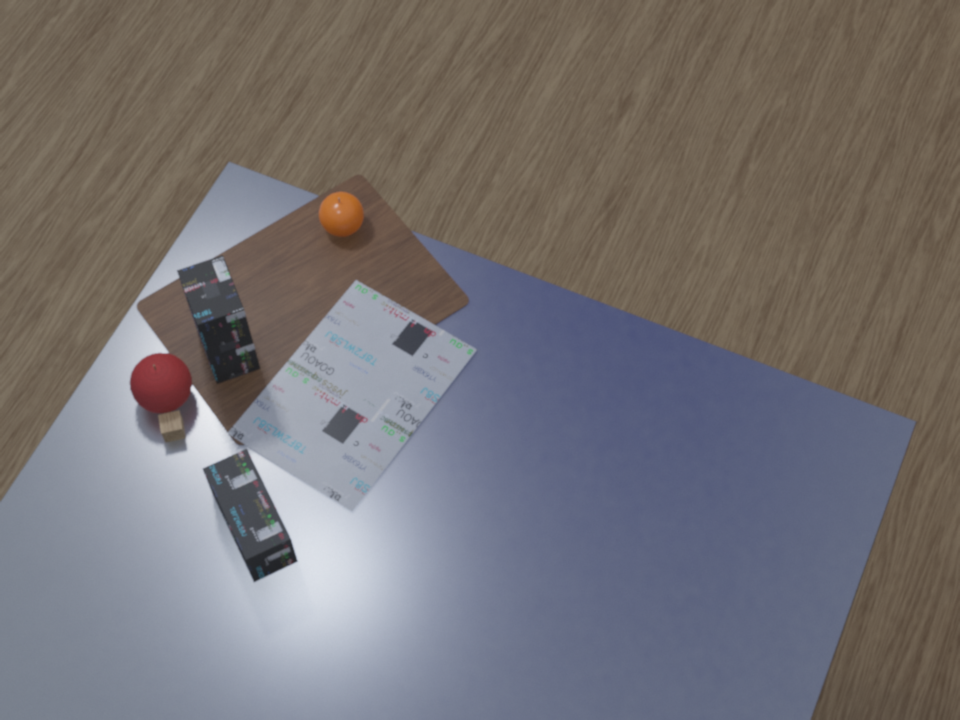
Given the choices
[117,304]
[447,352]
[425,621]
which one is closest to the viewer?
[425,621]

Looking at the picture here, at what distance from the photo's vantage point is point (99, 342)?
307.0 cm

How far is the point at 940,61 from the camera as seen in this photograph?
3420 millimetres

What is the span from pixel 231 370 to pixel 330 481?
21.4cm

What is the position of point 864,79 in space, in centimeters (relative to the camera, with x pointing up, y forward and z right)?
(63.6, 339.6, 87.1)

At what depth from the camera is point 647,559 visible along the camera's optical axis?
1.95 m

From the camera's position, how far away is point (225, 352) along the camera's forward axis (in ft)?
6.62

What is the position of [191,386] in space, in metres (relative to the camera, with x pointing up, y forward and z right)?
(-0.036, 2.040, -0.393)

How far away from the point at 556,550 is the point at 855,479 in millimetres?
414

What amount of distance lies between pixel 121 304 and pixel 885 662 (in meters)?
1.67

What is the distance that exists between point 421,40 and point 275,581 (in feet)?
6.05

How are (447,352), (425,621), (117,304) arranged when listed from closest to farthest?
1. (425,621)
2. (447,352)
3. (117,304)

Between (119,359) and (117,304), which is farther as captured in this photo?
(117,304)

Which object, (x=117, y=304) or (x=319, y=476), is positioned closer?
(x=319, y=476)

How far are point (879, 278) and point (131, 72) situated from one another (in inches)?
67.99

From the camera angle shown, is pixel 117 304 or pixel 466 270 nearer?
pixel 466 270

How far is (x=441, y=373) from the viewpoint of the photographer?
2.08 m

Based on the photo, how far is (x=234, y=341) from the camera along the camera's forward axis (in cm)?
200.5

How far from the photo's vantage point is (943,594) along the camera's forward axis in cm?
278.5

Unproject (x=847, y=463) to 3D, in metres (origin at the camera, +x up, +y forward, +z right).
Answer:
(-0.139, 2.012, 0.493)

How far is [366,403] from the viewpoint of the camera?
6.759 feet

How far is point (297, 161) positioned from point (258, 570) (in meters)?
1.56

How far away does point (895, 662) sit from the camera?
8.928 feet
